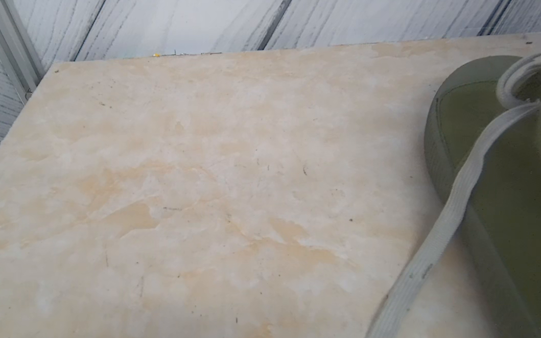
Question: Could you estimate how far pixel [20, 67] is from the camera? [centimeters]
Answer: Approximately 37.5cm

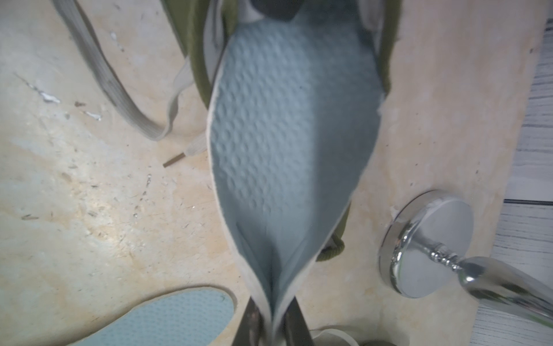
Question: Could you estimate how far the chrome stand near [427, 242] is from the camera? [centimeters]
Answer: Approximately 24.9cm

